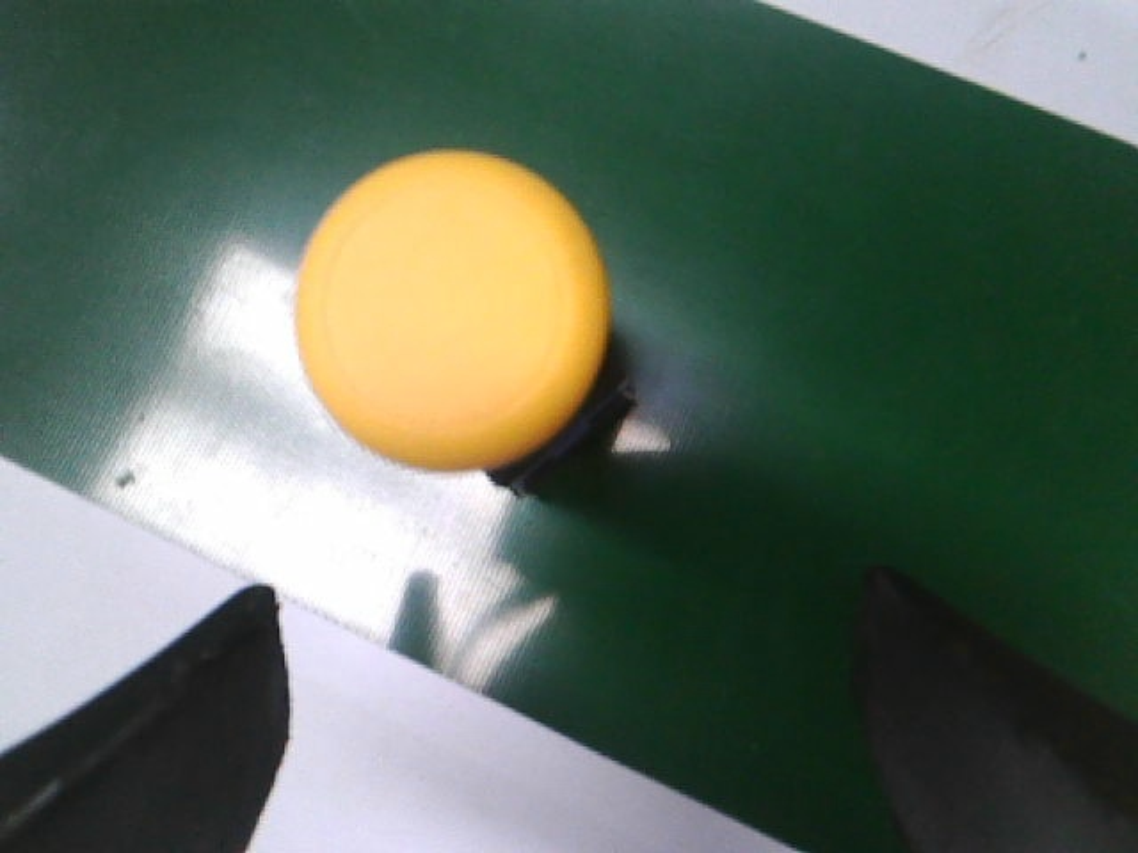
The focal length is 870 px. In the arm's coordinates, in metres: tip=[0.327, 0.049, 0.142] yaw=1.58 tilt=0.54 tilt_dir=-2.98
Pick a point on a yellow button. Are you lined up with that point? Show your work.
Yellow button: at (452, 297)
Where the gripper would land: (602, 618)
Gap right in the image ~ -0.009 m
Gap up in the image ~ 0.038 m
Image right, in the arm's axes = (cos(yaw), sin(yaw)) = (cos(1.58), sin(1.58)) = (-0.009, 1.000)
Image up, in the arm's axes = (-sin(yaw), cos(yaw)) = (-1.000, -0.009)
Move = gap right * image right + gap up * image up = -0.009 * (-0.009, 1.000) + 0.038 * (-1.000, -0.009) = (-0.038, -0.009) m
Goal = tip + move = (0.327, 0.049) + (-0.038, -0.009) = (0.289, 0.040) m
Length of the move = sqrt((-0.038)**2 + (-0.009)**2) = 0.039 m
Lined up (within 0.02 m)? 0.039 >= 0.02, so no
